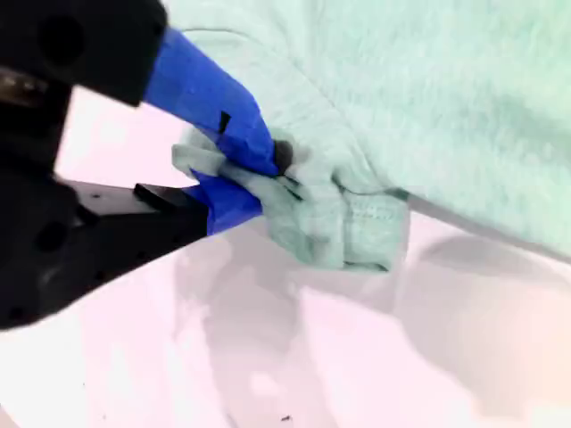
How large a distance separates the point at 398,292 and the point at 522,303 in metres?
0.030

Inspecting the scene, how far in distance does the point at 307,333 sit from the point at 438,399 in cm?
4.3

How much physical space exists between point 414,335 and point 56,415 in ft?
0.725

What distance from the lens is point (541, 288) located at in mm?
91

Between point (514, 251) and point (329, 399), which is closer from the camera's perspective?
point (514, 251)

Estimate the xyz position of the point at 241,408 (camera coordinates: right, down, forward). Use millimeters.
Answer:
(-25, 87, 153)

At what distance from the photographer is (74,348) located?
8.21 inches

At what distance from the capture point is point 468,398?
10.4cm

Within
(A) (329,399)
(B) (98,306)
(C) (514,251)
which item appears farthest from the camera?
(B) (98,306)

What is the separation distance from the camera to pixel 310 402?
13.4 cm

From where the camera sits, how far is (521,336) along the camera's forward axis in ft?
0.312

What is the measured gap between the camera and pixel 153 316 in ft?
0.569

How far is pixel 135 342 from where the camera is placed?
0.184 metres

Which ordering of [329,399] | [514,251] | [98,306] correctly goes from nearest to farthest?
[514,251] < [329,399] < [98,306]

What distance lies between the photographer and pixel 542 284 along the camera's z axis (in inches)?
3.56

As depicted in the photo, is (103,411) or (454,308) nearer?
(454,308)

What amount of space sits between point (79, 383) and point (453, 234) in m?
0.216

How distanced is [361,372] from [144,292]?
4.16 inches

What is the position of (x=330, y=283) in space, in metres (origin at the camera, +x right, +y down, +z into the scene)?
(0.008, 0.027, 0.121)

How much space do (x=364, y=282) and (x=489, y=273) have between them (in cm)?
3.4

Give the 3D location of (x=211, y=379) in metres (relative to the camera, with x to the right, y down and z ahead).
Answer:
(-0.038, 0.078, 0.160)

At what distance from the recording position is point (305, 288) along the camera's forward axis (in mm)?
126
